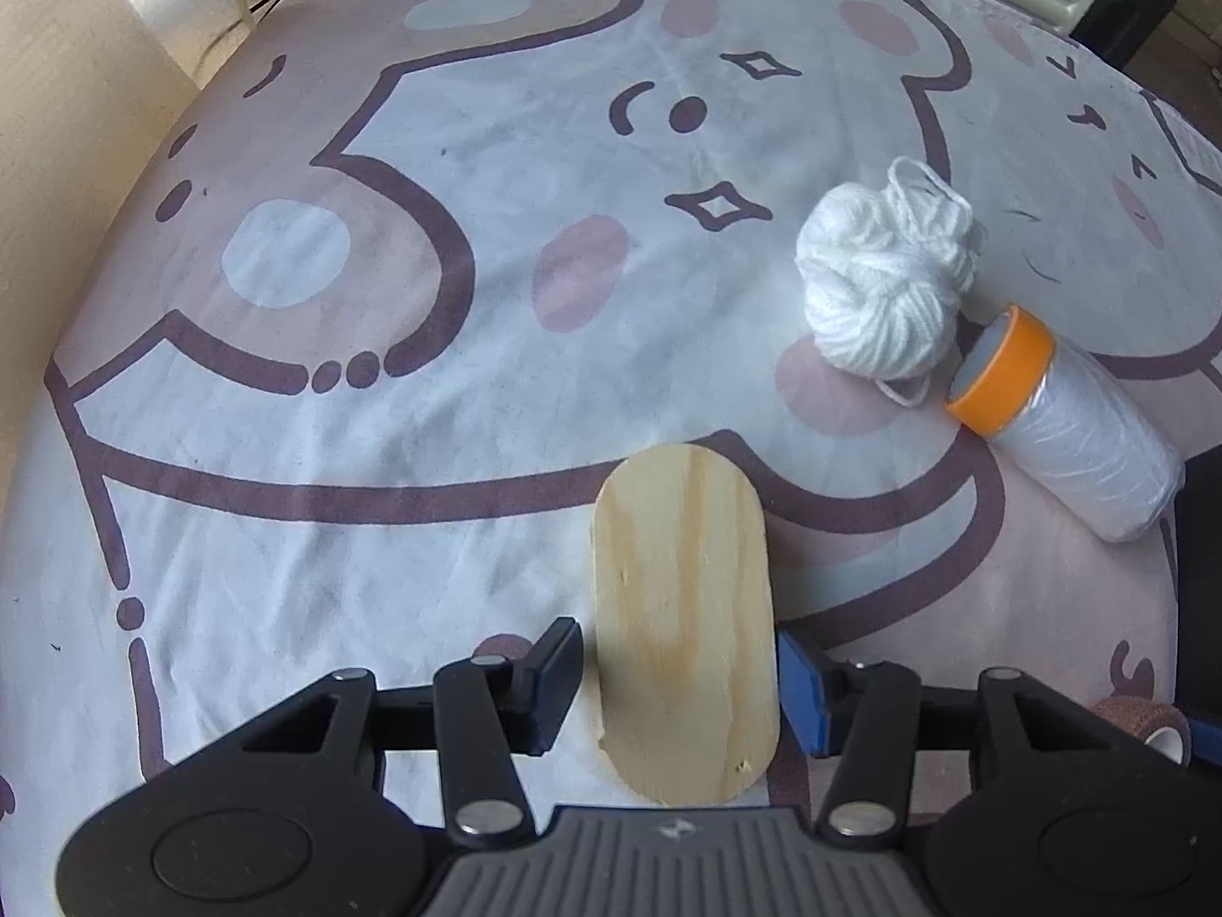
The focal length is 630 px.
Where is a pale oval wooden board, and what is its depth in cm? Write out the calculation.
Location: (679, 532)
Edge pixels: (596, 628), (773, 621)
Apparent size = sqrt((773 - 596)**2 + (628 - 621)**2) = 177 px
True size ~ 4.1 cm
Distance = focal length * true size / apparent size = 630 * 4.1 / 177 = 14.6 cm
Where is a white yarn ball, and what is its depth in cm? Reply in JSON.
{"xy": [886, 260], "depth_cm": 17.0}
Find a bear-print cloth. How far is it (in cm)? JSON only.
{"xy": [467, 237], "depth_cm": 19.9}
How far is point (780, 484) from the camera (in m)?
0.19
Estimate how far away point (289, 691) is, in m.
0.15
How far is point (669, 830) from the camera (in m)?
0.06
